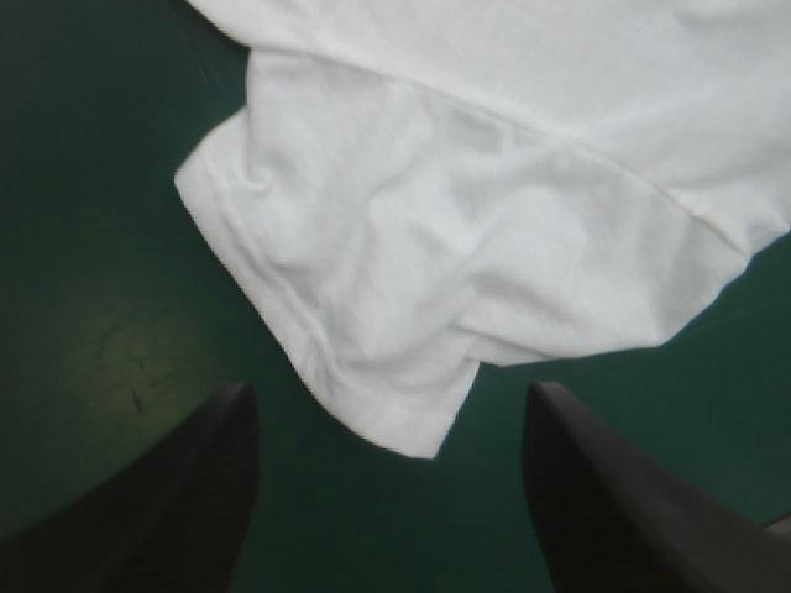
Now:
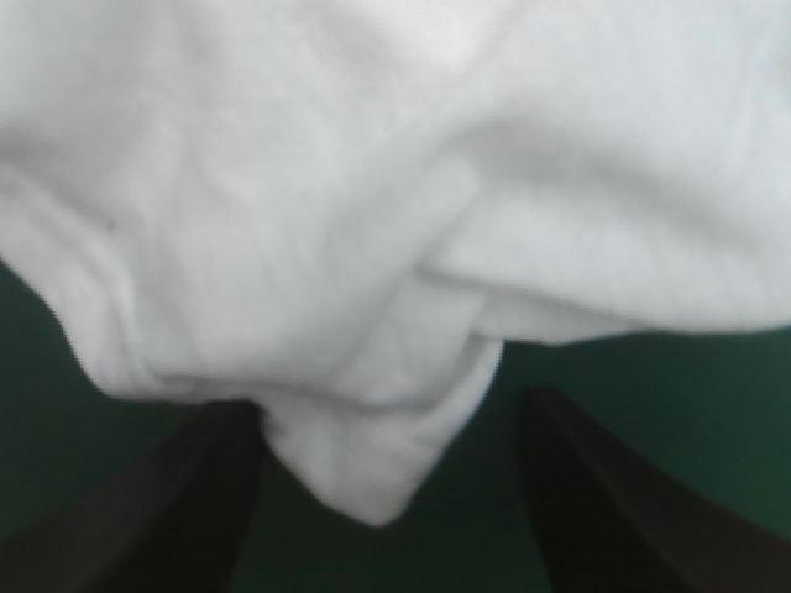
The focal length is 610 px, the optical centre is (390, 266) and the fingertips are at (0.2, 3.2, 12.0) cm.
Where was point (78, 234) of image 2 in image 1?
[301, 308]
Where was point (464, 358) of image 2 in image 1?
[462, 368]
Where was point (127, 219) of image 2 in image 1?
[325, 302]
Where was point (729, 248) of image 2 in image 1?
[567, 323]
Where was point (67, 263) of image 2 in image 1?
[292, 321]
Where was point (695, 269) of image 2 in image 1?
[555, 333]
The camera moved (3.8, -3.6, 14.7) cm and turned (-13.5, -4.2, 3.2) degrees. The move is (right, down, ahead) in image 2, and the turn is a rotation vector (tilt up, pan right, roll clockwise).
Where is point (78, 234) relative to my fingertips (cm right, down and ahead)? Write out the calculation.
In image 1: (301, 308)
Lens distortion: small
Corrected for the turn = (301, 308) rotated by (13.5, 4.2, -3.2) degrees = (344, 167)
Disparity in x = 344 - 78 = 266 px
Pixels from centre = 344 - 390 = -46 px
Depth = (focal length × move right - pixels from centre × move ahead) / disparity = (610 × 3.8 - (-46) × 14.7) / 266 = (2318 - (-676.2)) / 266 = 2994.2 / 266 = 11.3 cm
Right of the camera = (x - centre x) × depth / focal length = (78 - 390) × 11.3 / 610 = -5.8 cm
Down from the camera = (y - centre y) × depth / focal length = (234 - 266) × 11.3 / 610 = -0.6 cm
Offset = (right, down, depth) - fingertips = (-5.8, -0.6, 11.3) - (0.2, 3.2, 12.0) = (-6.0, -3.8, -0.7) cm
Between the fingers? no
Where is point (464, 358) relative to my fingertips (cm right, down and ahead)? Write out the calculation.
In image 1: (462, 368)
Lens distortion: small
Corrected for the turn = (462, 368) rotated by (13.5, 4.2, -3.2) degrees = (509, 218)
Disparity in y = 218 - 358 = -140 px
Pixels from centre = 218 - 266 = -48 px
Depth = (focal length × move down - pixels from centre × move ahead) / disparity = (610 × (-3.6) - (-48) × 14.7) / (-140) = (-2196 - (-705.6)) / (-140) = -1490.4 / (-140) = 10.6 cm
Right of the camera = (x - centre x) × depth / focal length = (464 - 390) × 10.6 / 610 = 1.3 cm
Down from the camera = (y - centre y) × depth / focal length = (358 - 266) × 10.6 / 610 = 1.6 cm
Offset = (right, down, depth) - fingertips = (1.3, 1.6, 10.6) - (0.2, 3.2, 12.0) = (1.1, -1.6, -1.4) cm
Between the fingers? no
